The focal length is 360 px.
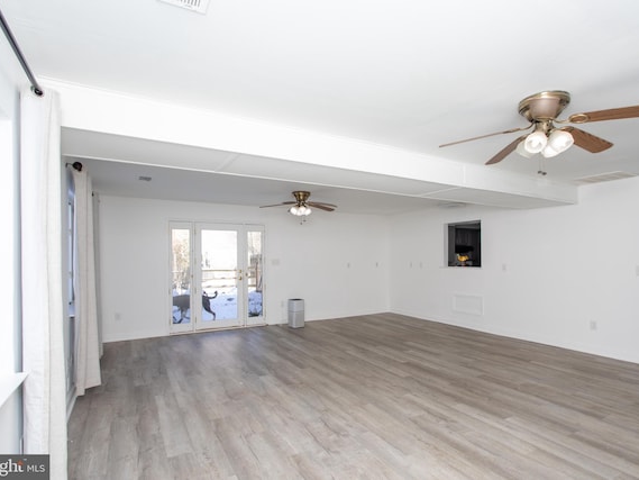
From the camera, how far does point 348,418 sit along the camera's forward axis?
324cm

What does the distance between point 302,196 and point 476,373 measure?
3.38 metres

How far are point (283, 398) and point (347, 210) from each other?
5.08 meters

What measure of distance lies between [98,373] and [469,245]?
7.28 meters

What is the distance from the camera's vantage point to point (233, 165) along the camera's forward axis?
124 inches

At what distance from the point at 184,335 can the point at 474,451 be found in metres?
5.38

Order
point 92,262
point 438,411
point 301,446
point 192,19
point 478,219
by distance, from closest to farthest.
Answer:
point 192,19 < point 301,446 < point 438,411 < point 92,262 < point 478,219

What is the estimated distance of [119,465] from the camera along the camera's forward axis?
2.57 m

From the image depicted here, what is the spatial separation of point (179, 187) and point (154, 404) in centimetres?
307

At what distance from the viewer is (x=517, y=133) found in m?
3.02

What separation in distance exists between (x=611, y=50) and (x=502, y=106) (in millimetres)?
718

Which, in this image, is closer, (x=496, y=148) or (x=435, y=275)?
(x=496, y=148)

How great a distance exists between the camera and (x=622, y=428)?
2935 mm

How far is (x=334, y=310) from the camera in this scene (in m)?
8.33

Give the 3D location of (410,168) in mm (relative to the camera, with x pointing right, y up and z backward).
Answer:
(908, 715, -3585)

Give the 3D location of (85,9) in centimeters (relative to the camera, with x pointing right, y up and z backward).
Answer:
(-100, 99, -159)

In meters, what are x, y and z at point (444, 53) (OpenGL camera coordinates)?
(0.65, 0.97, -1.87)

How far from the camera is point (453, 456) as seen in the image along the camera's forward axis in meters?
2.59

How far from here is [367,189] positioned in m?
4.16

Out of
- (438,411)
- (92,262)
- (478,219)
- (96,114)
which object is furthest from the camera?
(478,219)

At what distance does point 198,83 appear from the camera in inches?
88.8

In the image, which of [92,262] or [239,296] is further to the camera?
[239,296]

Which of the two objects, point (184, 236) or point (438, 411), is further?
point (184, 236)
